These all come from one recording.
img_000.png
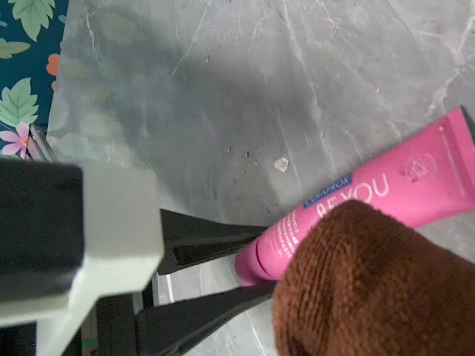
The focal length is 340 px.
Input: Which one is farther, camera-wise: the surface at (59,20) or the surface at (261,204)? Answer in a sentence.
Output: The surface at (59,20) sits farther back.
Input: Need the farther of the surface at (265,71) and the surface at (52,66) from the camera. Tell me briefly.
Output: The surface at (52,66).
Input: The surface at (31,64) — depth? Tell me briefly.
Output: 26.6 inches from the camera.
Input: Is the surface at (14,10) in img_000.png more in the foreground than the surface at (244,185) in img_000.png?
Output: No.
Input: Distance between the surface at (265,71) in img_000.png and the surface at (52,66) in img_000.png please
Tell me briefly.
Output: Best guess: 21.7 inches.
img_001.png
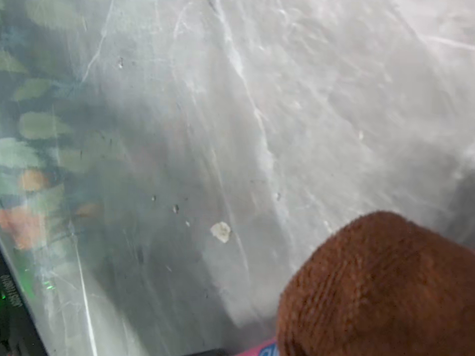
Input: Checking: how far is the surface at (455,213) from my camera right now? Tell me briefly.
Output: 3.0 inches, roughly.
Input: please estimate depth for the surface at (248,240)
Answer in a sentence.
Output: The depth is 5.5 inches.
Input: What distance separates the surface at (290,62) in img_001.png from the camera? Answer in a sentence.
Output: It's about 4.8 inches away.
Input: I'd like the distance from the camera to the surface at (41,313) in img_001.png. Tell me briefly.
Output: Somewhere near 13.5 inches.
